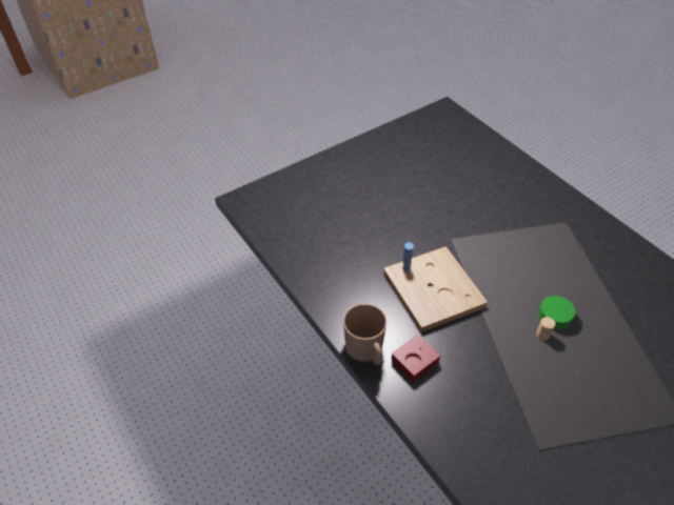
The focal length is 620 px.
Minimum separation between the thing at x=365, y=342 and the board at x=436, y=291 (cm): 7.1
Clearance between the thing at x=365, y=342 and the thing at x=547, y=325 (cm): 27.6
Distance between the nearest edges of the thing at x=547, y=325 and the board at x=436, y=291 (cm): 10.1
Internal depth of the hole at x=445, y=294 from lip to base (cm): 0.5
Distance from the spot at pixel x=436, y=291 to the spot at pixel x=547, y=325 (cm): 20.6
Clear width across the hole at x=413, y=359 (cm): 2.9
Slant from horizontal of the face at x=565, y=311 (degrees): 0
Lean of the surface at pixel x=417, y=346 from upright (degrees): 90
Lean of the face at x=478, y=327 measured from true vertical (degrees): 90
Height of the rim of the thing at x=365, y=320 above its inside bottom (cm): 7.2
